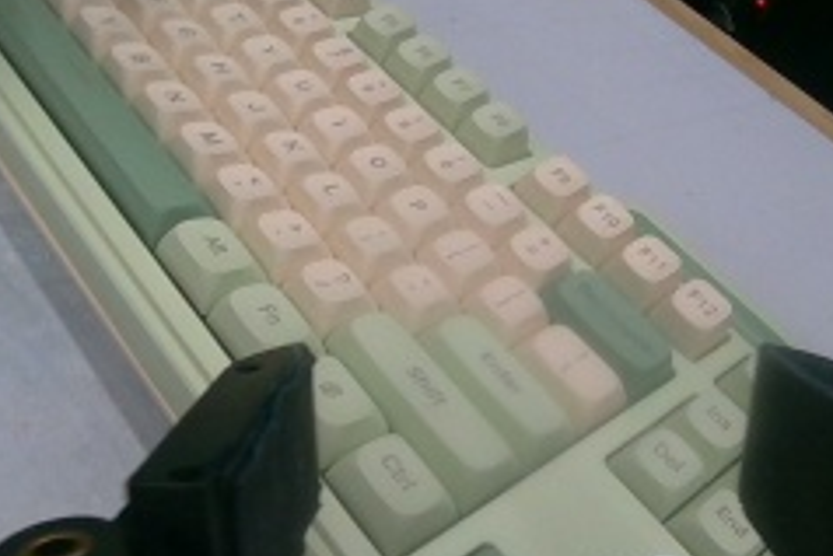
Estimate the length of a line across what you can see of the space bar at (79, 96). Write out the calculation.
Actual size ≈ 1.6 cm
Edges: (53, 118), (102, 79)
Apparent size = √((102 − 53)² + (118 − 79)²) = 63 px
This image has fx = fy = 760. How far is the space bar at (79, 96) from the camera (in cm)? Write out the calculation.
Distance = focal length × actual size ÷ apparent size = 760 × 1.6 ÷ 63 = 19.3 cm
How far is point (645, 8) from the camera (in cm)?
45.7
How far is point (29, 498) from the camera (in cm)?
15.3
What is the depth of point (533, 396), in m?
0.174
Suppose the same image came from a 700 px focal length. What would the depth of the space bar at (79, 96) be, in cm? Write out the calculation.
Distance = focal length × actual size ÷ apparent size = 700 × 1.6 ÷ 63 = 17.8 cm
